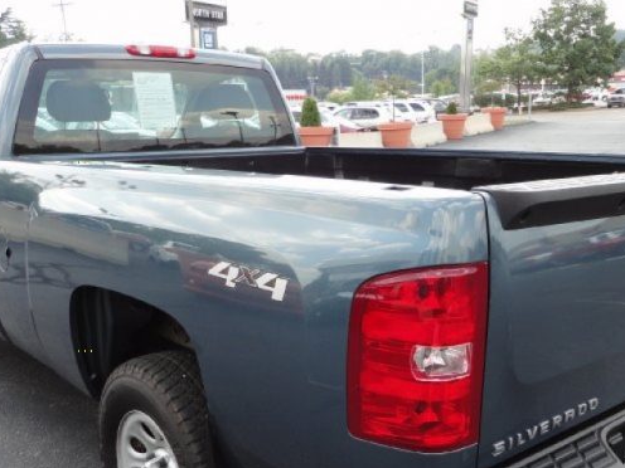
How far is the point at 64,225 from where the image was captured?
2.77 meters

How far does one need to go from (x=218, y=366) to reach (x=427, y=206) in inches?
31.6

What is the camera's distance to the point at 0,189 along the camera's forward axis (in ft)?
10.8

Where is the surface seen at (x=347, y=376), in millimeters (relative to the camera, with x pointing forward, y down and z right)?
(1726, 346, 84)

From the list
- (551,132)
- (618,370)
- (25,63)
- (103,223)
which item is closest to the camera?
(618,370)

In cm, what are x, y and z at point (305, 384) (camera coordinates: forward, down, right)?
(181, 38, -2)

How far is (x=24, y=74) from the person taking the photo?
11.7ft

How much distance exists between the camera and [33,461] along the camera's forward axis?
358cm

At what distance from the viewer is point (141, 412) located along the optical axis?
2.45 metres

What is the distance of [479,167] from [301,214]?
2.21 meters

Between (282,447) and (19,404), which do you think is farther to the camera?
(19,404)

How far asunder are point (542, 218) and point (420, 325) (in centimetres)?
41

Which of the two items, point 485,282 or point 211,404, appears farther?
point 211,404

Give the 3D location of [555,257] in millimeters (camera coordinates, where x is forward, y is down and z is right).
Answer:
(1800, 59, 609)

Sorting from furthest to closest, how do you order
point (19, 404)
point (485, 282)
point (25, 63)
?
point (19, 404) → point (25, 63) → point (485, 282)

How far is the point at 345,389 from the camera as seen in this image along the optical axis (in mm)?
1735

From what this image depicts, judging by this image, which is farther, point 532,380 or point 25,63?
point 25,63

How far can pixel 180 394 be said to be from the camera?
228 centimetres

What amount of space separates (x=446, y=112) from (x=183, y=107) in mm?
28934

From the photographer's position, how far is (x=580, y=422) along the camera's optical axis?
2.03 metres

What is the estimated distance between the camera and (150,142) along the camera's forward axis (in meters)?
3.87

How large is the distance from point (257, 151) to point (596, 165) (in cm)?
191

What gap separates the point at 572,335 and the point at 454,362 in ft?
1.37
